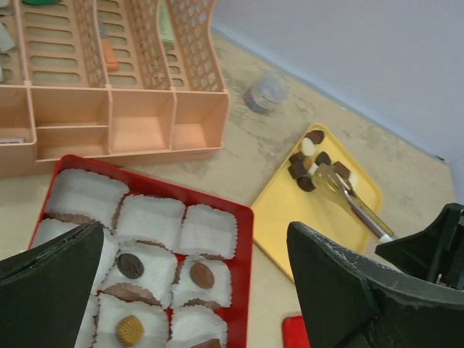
Prompt: which is farther from the gripper fingertips, the yellow plastic tray at (285, 204) or the brown chocolate at (129, 262)?
Response: yellow plastic tray

Prompt: keeping the gripper still, which horizontal direction in the frame should the tan ridged chocolate at (129, 329) go to line up with it?
Response: right

Prompt: To head to the tan ridged chocolate at (129, 329), should the yellow plastic tray at (285, 204) move down or up in the image?
Response: down

Prompt: The yellow plastic tray at (285, 204) is the target. Does the tan ridged chocolate at (129, 329) need to go farther from the camera or closer to it to reach it? Answer with one word.
Response: farther

